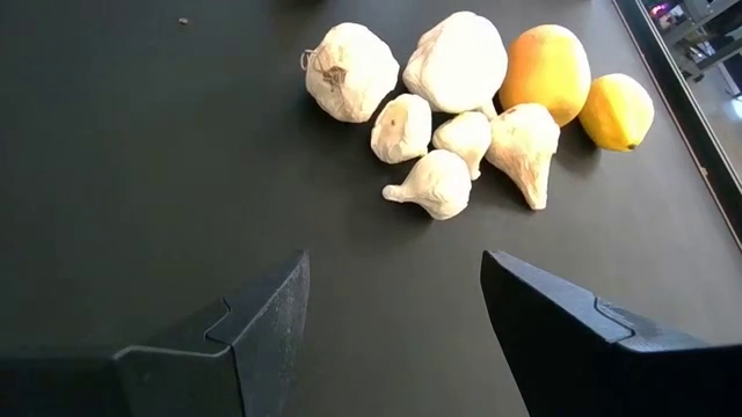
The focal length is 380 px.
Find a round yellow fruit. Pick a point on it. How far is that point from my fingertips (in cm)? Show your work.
Where the fingertips would meet: at (406, 273), depth: about 10.9 cm
Round yellow fruit: at (617, 115), depth: about 28.6 cm
Forward = object depth - fingertip depth = 28.6 - 10.9 = 17.7 cm
Right of the fingertips: about 17.8 cm
Down from the fingertips: about -9.0 cm
Total distance = sqrt(forward^2 + right^2 + down^2) = sqrt(17.7^2 + 17.8^2 + (-9.0)^2) = 26.7 cm
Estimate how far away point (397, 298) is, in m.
0.178
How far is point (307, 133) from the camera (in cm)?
19.0
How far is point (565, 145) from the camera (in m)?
0.301
